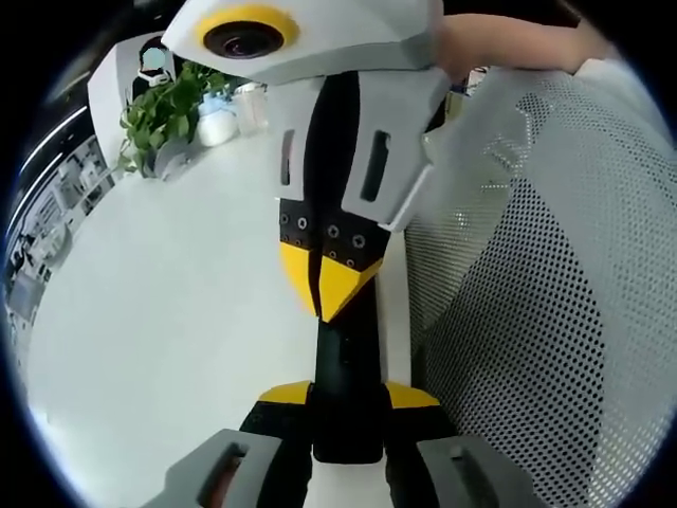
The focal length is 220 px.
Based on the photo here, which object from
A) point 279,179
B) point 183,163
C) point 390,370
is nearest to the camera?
point 279,179

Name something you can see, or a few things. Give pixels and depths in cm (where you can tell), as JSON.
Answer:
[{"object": "white bottle", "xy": [217, 125], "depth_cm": 40.9}, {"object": "slim black remote control", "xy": [347, 365], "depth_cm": 12.0}, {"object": "white table", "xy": [169, 318], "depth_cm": 15.7}, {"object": "potted plant", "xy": [159, 116]}]

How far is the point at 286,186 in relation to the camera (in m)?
0.11

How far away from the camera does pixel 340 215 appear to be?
0.338ft

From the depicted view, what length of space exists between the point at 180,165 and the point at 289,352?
52.8 centimetres

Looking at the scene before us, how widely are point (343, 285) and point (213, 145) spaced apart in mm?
597

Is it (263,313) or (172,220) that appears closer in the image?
(263,313)

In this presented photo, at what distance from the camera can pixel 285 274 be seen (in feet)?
0.61

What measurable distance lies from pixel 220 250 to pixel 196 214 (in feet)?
0.35

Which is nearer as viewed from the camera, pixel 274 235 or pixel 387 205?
pixel 387 205

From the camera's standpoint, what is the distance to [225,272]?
0.19 m

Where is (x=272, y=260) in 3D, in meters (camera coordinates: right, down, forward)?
(-0.071, -0.009, 0.197)

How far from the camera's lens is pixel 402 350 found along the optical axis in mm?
147

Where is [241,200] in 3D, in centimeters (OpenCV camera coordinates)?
(-14.4, -9.4, 26.3)

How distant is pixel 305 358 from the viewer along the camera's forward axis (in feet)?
0.47

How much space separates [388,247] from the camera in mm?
204

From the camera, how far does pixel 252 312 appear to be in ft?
0.54

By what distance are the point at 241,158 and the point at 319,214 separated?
0.37m
